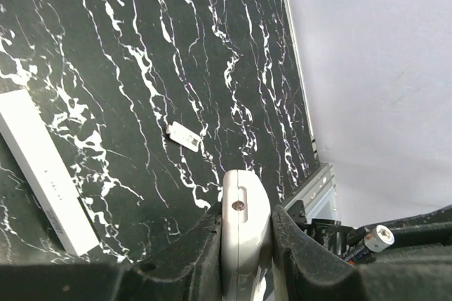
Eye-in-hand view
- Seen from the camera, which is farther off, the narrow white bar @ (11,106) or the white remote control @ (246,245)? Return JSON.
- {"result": "narrow white bar"}
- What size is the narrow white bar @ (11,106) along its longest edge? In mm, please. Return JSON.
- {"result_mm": 150}
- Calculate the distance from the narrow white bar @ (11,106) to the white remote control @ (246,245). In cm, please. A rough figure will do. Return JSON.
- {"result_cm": 24}
